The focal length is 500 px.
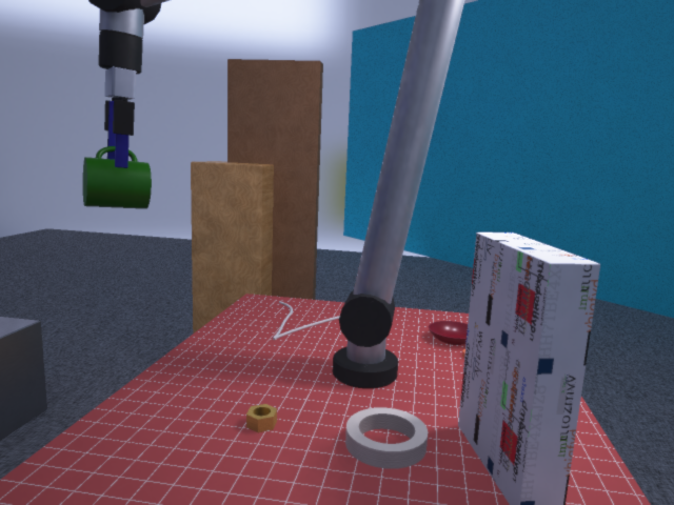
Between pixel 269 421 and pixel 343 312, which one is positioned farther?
pixel 343 312

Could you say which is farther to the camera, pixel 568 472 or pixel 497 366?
pixel 497 366

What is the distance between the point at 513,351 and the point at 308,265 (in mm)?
1583

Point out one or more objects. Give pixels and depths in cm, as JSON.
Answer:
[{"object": "box", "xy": [526, 363], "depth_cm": 53.8}, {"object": "nut", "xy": [261, 418], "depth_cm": 69.8}]

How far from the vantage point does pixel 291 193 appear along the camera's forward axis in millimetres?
2071

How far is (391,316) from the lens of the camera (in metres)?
0.825

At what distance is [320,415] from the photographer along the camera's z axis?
2.468 ft

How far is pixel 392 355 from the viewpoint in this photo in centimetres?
89.7

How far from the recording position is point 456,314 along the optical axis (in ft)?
4.133

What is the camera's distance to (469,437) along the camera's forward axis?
0.692 meters

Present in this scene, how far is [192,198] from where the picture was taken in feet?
6.561

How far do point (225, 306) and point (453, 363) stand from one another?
50.91 inches

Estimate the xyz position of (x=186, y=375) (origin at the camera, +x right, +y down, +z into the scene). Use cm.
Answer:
(-25.6, 20.9, 86.7)

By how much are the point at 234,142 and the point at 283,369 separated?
1.383 meters

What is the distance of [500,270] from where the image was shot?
0.603 meters

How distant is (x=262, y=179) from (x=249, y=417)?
1345 mm

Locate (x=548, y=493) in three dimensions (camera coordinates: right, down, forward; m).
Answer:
(0.231, 0.265, 0.548)

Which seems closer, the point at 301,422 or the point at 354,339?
the point at 301,422
